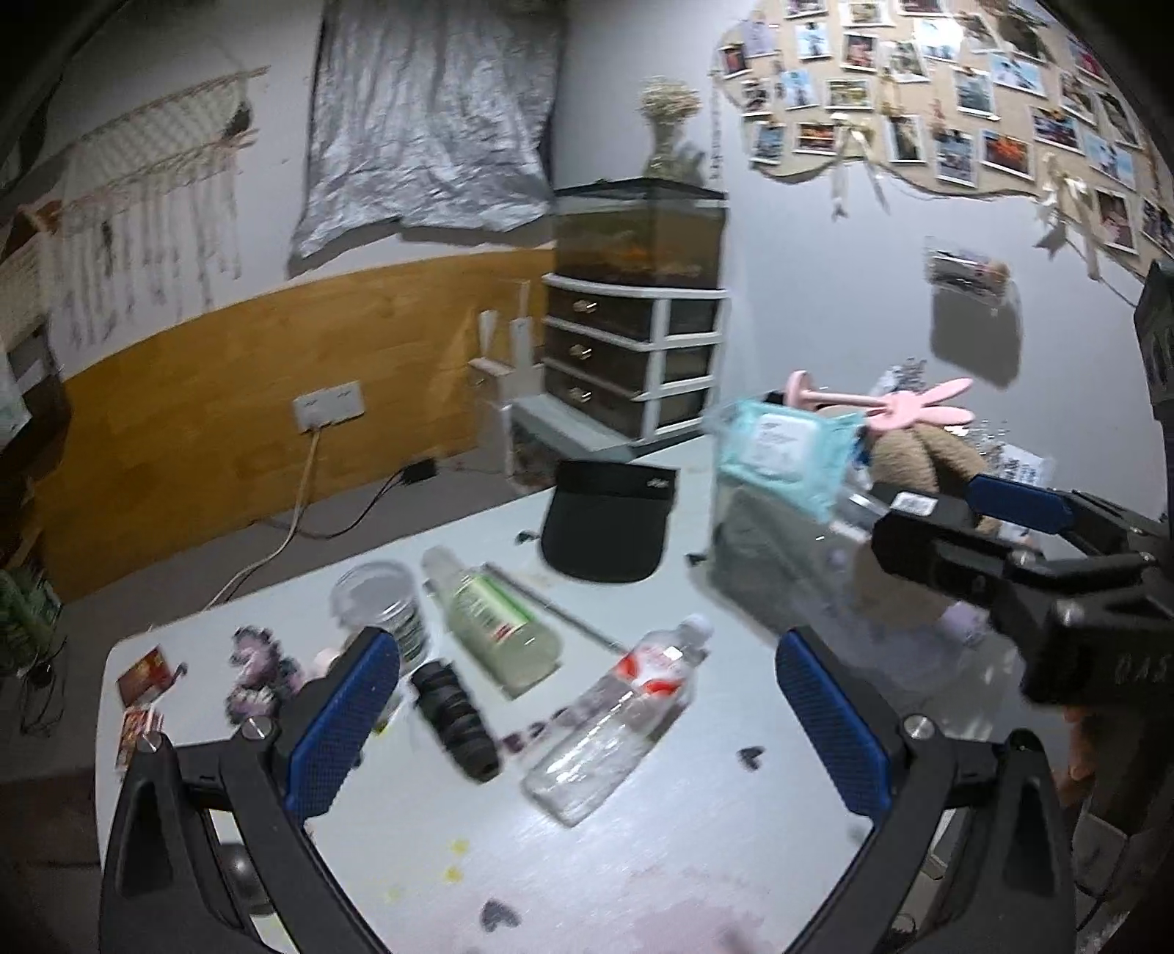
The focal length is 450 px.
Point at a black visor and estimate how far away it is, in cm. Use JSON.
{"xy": [610, 522], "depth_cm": 55.7}
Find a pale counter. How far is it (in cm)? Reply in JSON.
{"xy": [412, 867], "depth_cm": 24.4}
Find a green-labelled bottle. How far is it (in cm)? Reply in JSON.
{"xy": [500, 617], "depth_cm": 40.2}
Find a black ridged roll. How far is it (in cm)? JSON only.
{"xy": [456, 716], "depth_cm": 33.3}
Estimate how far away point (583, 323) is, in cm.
82.2
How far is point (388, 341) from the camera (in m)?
0.966
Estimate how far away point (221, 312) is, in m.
0.685
